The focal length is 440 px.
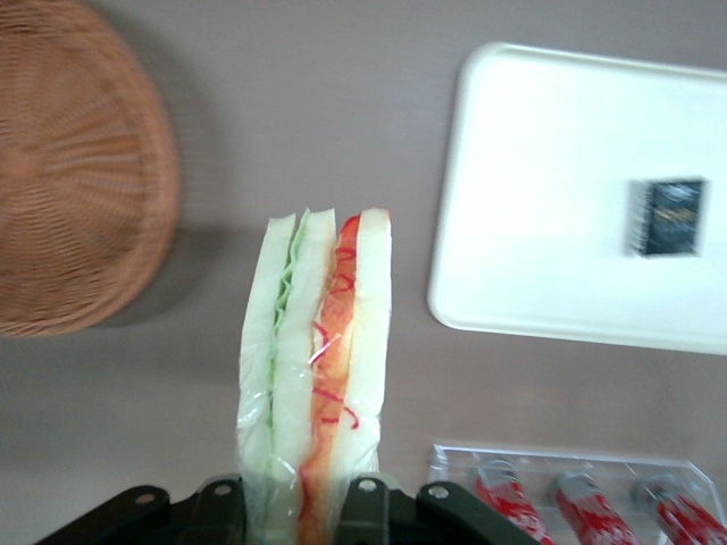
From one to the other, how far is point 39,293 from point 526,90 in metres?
0.489

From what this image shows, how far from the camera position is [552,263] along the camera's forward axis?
0.443 meters

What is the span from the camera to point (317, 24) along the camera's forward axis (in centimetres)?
38.3

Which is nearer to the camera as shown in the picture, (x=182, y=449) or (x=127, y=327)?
(x=127, y=327)

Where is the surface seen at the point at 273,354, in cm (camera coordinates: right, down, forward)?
(-2.9, 2.4, 13.9)

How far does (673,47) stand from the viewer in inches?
15.55

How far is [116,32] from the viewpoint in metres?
0.379

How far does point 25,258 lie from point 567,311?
0.534 meters

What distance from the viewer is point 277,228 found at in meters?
0.177

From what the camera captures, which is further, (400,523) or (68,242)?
(68,242)

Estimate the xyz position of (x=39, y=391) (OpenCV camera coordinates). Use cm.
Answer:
(-34.8, 12.0, 46.5)

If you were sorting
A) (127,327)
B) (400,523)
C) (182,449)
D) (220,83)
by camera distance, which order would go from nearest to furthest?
(400,523) → (220,83) → (127,327) → (182,449)

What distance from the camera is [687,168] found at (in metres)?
0.422

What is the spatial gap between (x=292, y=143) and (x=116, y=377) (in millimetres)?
307

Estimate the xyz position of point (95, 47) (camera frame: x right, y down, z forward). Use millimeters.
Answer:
(-205, -175, 332)

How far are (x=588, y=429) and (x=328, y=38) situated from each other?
490 millimetres

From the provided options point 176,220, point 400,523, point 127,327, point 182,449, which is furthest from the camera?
point 182,449

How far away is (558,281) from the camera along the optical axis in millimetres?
448

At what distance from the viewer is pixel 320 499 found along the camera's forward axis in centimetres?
11.7

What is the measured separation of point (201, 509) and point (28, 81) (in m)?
0.428

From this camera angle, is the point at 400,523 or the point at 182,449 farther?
the point at 182,449

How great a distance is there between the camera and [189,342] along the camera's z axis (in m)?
0.455

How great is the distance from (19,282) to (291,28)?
0.345m
